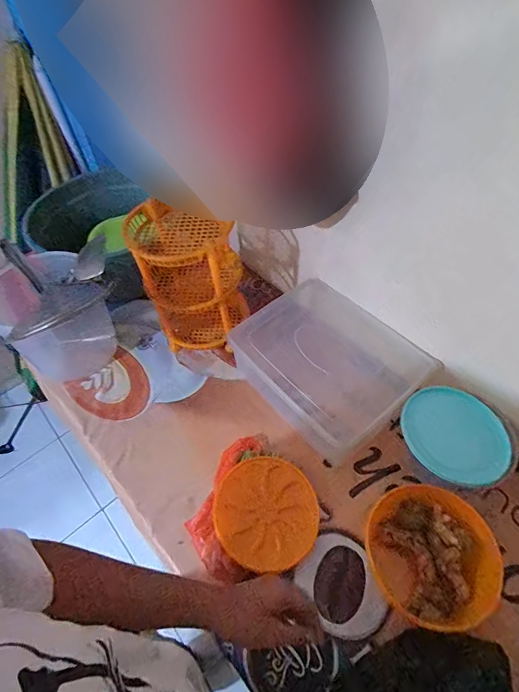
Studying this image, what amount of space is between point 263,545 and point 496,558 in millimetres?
370

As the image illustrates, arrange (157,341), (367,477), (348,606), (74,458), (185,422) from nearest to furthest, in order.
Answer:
(348,606), (367,477), (185,422), (157,341), (74,458)

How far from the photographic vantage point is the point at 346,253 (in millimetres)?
821

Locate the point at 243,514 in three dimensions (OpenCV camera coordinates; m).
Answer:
(-0.029, 0.308, 0.709)

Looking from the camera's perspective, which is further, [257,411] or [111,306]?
[111,306]

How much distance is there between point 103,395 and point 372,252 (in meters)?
0.691

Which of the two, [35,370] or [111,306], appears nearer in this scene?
[35,370]

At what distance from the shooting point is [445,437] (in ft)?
2.262

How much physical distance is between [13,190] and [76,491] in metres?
1.238

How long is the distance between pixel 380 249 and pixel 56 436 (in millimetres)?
1516

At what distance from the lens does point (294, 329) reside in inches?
35.51

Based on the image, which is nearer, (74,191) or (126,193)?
(74,191)

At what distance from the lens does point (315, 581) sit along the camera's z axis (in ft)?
2.176

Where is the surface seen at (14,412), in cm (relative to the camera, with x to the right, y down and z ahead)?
(-103.4, 27.7, 164.0)

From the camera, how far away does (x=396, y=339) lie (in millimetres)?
848

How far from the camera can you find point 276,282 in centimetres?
109.6

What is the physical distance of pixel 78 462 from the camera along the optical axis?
1.667 m

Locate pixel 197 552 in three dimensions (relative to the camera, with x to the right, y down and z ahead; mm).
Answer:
(-109, 365, 691)

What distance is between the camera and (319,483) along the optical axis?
762 millimetres

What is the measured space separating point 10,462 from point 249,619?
4.918 feet

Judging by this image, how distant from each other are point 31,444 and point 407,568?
153.9 centimetres

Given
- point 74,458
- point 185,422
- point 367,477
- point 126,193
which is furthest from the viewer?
point 74,458

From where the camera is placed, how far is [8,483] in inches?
62.35
